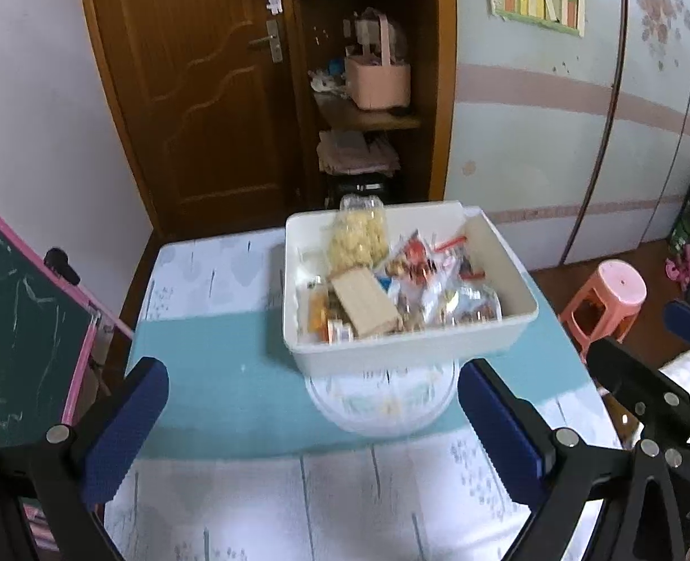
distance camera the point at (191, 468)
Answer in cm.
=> 34.1 centimetres
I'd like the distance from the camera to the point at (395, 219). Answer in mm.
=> 558 millimetres
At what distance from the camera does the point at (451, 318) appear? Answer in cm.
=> 46.3 centimetres
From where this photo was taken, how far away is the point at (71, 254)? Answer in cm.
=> 94.8 centimetres
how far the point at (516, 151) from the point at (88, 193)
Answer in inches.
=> 63.5 inches
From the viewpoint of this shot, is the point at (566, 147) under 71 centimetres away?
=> no
